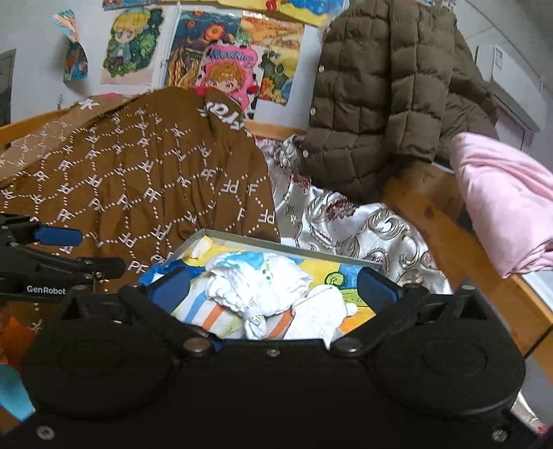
Is it the case that pixel (123,306) is closer to the camera than pixel (97,337)? Answer: No
Find which of pixel (145,319) and pixel (133,78) lies farther from the camera. Answer: pixel (133,78)
For this image, is pixel (76,294) less than 11 centimeters away from the camera? Answer: Yes
Work out how far pixel (76,294) is from pixel (123,306). Use cm. A rough figure will do. Number only. Answer: 2
